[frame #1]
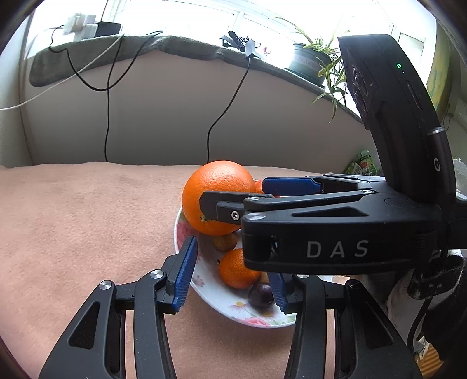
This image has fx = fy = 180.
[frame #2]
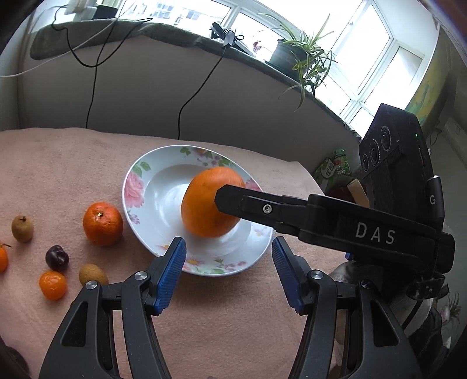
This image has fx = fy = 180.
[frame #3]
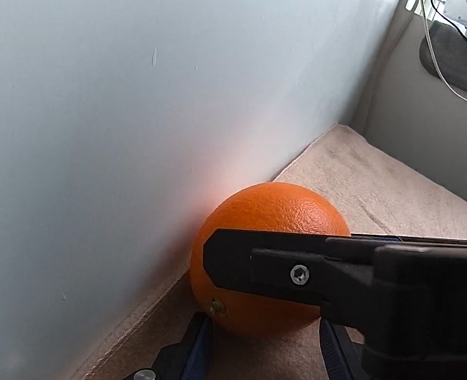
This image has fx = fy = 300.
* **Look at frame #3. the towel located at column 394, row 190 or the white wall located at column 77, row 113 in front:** white wall
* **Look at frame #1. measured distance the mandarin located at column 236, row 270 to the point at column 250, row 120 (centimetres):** 35.3
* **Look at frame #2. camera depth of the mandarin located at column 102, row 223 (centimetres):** 12.4
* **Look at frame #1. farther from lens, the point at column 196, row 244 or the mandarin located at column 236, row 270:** mandarin located at column 236, row 270
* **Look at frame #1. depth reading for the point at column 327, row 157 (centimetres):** 61.1
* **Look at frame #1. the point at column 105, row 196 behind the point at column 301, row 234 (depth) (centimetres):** 12.9
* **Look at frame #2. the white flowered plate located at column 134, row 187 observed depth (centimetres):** 17.0
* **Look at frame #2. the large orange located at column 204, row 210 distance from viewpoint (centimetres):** 14.7
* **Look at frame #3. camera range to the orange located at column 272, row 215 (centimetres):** 11.0
